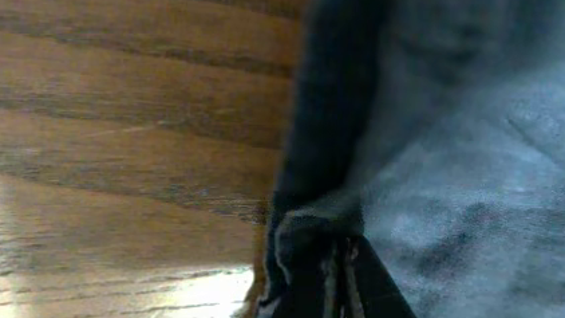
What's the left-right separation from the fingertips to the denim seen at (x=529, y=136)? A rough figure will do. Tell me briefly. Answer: About 4 cm to the right, I think.
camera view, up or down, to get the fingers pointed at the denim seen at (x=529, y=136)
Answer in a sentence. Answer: Go up.
